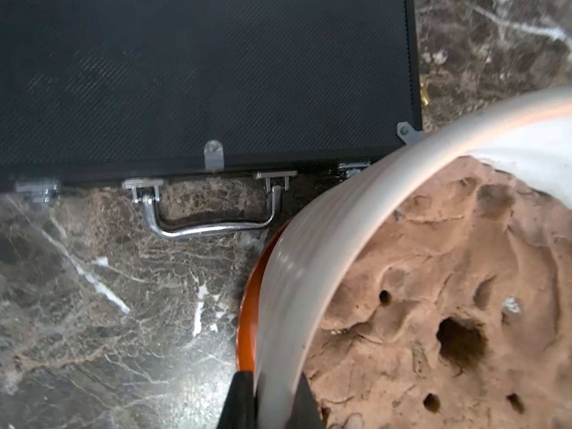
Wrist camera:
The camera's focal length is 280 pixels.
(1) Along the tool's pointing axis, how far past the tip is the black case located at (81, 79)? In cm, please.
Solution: 11.4 centimeters forward.
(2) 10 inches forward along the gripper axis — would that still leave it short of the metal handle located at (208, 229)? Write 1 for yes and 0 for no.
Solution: 0
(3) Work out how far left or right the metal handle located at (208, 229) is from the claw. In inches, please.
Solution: 1.9 inches left to line up with the metal handle located at (208, 229).
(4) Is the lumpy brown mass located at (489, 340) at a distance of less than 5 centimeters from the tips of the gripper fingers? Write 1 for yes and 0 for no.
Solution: 0
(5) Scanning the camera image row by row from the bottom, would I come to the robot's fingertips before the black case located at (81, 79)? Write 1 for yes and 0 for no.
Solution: 1.
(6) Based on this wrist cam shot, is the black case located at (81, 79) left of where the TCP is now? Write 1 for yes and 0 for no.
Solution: 1
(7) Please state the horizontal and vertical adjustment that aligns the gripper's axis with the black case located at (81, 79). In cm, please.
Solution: To center the black case located at (81, 79) on the tool axis, the gripper moves 10.6 centimeters left and 8.3 centimeters up.
